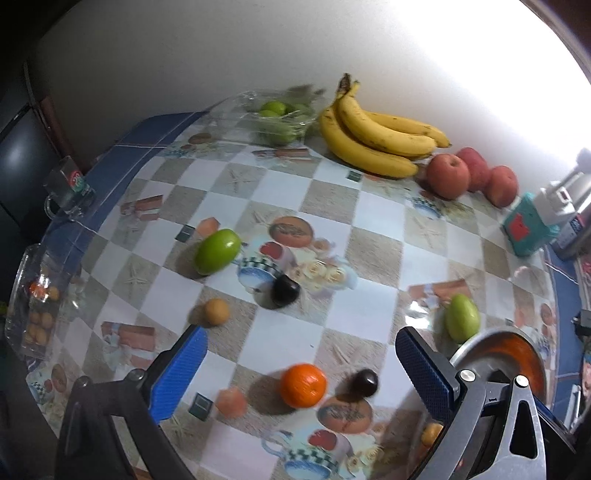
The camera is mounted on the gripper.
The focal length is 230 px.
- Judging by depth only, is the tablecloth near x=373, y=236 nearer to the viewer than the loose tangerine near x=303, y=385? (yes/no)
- No.
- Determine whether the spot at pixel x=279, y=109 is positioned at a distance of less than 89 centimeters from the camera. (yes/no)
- Yes.
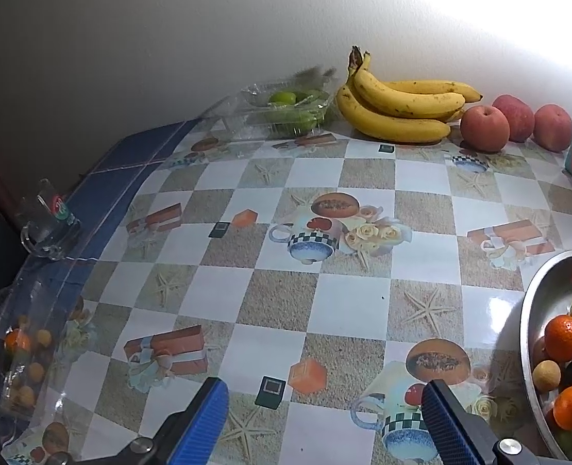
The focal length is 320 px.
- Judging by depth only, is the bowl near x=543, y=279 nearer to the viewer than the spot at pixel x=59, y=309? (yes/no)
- Yes.
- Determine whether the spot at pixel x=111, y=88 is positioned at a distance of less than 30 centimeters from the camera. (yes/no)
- No.
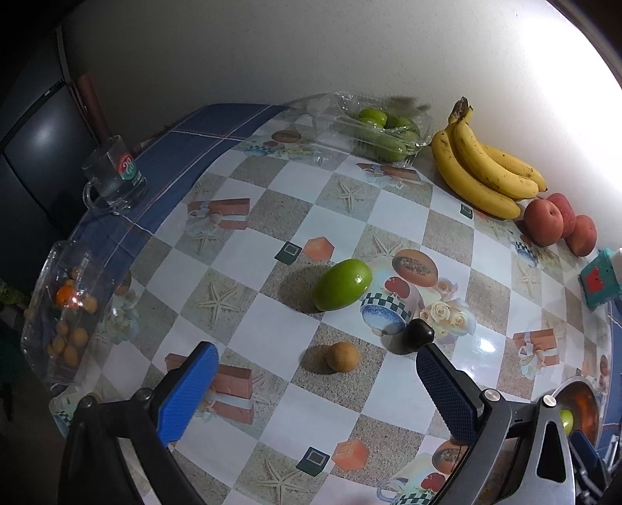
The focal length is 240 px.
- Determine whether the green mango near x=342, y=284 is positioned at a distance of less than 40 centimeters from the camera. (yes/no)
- Yes.
